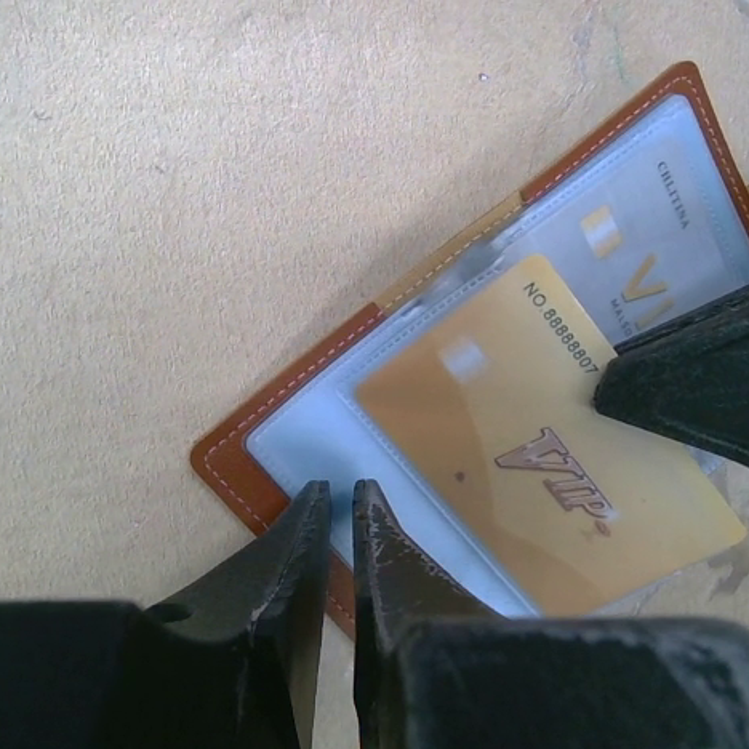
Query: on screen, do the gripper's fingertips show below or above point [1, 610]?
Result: The gripper's fingertips appear above point [1, 610] in the picture.
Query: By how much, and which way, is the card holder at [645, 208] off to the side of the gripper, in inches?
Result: 3.0in to the right, roughly.
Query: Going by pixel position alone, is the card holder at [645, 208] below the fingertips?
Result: No.
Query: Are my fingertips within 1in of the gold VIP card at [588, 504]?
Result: no
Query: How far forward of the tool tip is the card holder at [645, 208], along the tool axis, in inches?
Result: Around 2.1in to go.
